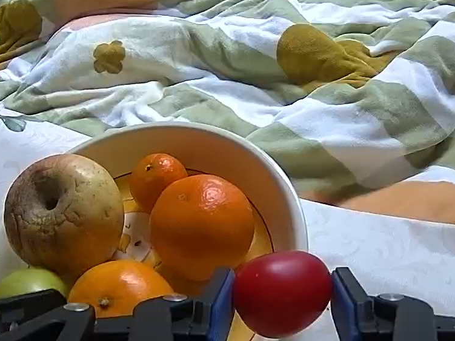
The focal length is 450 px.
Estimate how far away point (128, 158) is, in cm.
29.2
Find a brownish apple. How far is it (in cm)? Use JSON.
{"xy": [62, 206], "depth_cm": 21.5}
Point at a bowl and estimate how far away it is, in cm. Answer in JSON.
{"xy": [207, 149], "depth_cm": 27.9}
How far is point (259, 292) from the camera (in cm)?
12.7
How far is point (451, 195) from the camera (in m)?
0.445
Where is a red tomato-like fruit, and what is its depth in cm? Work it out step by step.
Location: (281, 291)
Endpoints: (270, 253), (296, 332)
Size in the image = √((296 - 270)² + (332 - 253)²) = 83 px
Actual size ≈ 2.5 cm
Distance from the camera = focal length · actual size / size in the image = 450 · 2.5 / 83 = 13.6 cm
